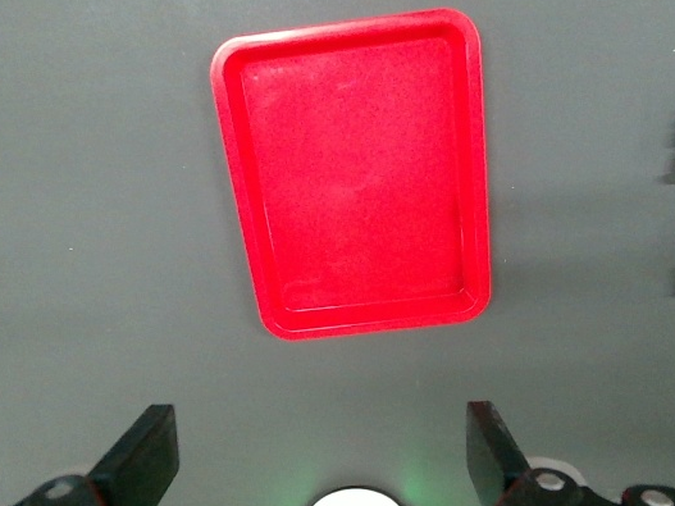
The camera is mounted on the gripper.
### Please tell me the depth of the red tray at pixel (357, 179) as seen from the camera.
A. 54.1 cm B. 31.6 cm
A.

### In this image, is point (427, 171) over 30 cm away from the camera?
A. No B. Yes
B.

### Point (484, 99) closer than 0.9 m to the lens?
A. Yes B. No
A.

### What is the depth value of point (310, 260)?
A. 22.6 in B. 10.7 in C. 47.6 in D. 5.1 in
A.

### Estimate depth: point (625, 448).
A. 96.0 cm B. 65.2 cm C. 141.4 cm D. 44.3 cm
B.

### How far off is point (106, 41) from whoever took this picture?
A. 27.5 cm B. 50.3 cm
B.

